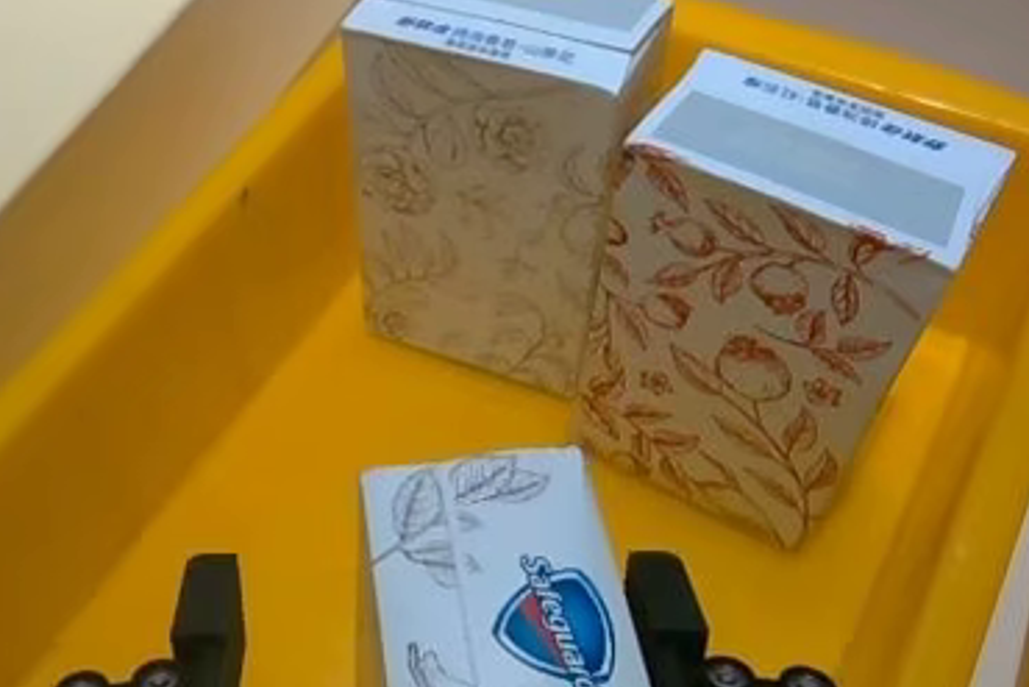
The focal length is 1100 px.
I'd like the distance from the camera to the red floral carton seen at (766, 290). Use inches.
8 inches
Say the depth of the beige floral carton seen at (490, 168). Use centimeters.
24 centimeters
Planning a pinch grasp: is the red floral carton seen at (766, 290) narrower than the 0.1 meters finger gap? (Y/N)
Y
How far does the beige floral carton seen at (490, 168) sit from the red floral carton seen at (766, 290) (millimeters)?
66 millimeters
